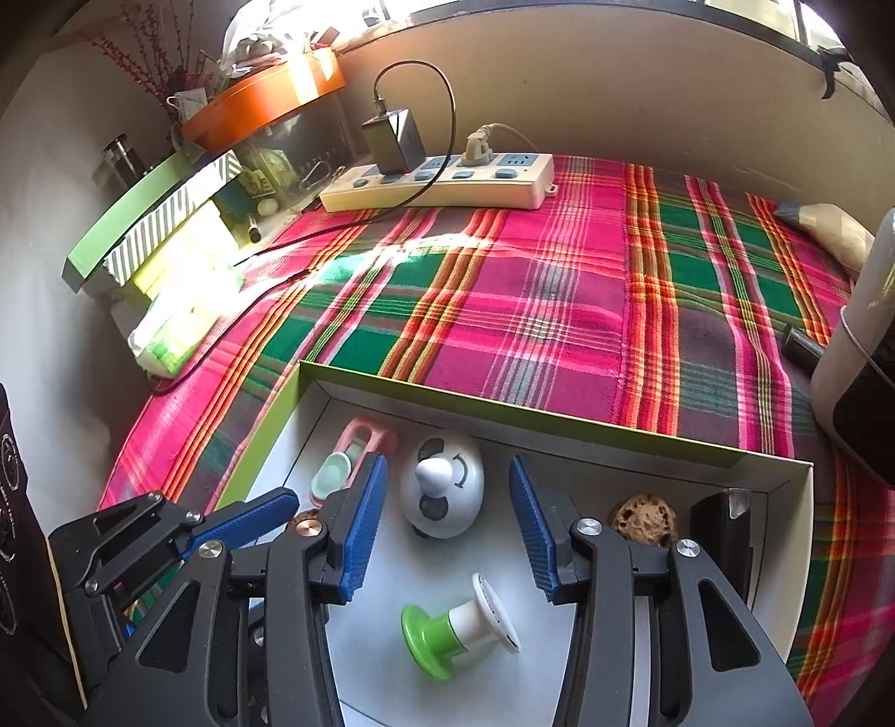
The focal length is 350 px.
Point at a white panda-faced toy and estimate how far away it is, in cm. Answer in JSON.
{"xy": [442, 483], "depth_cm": 12.2}
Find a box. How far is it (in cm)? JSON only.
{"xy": [604, 463], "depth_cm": 12.7}
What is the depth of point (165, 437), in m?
0.218
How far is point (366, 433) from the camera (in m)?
0.146
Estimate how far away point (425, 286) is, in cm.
22.5
